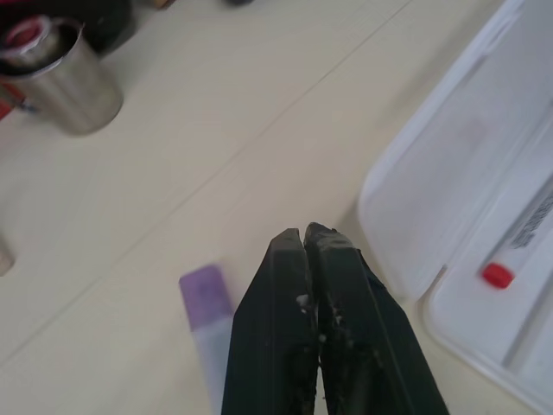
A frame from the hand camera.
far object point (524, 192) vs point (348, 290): point (524, 192)
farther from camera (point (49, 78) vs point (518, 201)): point (49, 78)
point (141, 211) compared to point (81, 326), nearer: point (81, 326)
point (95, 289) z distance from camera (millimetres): 242
